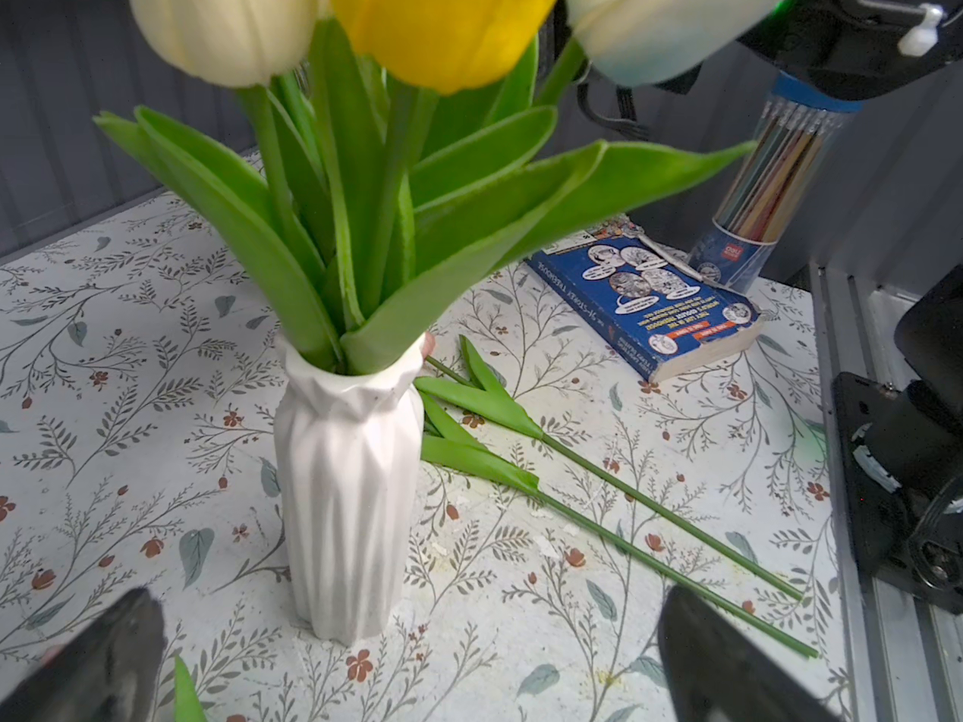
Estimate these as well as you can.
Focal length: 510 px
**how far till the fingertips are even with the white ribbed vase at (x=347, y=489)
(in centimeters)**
The white ribbed vase at (x=347, y=489) is 7.8cm ahead.

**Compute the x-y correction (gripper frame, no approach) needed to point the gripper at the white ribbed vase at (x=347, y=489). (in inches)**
It's 0.8in left and 1.8in down.

